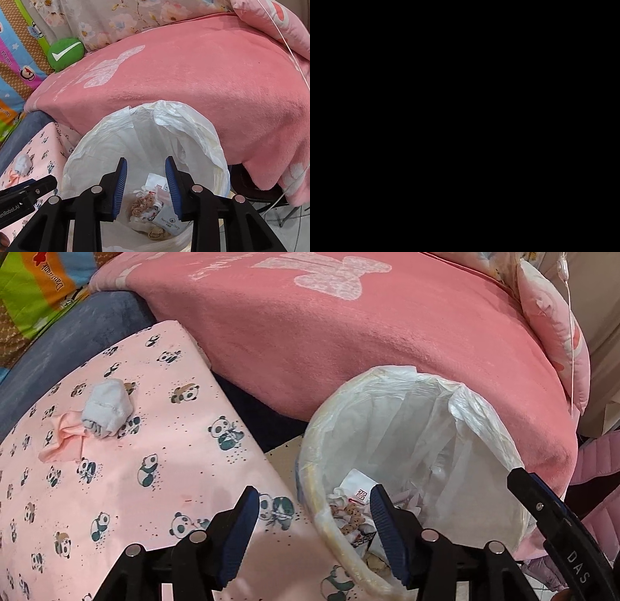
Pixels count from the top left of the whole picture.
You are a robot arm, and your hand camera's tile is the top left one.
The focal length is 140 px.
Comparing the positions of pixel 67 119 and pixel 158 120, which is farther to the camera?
pixel 67 119

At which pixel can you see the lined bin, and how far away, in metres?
[191, 124], 0.196 metres

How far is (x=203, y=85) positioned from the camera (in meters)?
0.219

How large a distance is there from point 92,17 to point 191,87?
1.003 metres

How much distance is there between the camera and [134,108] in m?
0.264

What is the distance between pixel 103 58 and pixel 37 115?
510 mm

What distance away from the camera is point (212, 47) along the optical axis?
298 mm

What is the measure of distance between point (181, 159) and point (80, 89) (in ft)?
1.133

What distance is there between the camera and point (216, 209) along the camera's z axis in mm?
62

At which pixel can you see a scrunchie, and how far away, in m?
(141, 205), 0.327 m

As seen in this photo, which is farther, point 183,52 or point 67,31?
point 67,31

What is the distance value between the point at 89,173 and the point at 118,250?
17.1 centimetres

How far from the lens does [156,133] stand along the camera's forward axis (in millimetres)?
283

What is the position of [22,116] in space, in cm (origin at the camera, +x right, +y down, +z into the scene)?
(-104.6, -8.3, 78.0)

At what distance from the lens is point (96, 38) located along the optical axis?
915 millimetres

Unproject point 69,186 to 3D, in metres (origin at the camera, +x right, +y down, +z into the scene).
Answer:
(-0.137, 0.099, 0.190)

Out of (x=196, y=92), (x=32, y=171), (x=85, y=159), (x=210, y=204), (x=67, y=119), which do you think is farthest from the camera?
(x=67, y=119)

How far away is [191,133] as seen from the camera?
19.9 cm

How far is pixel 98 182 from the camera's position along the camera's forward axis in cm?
26.2
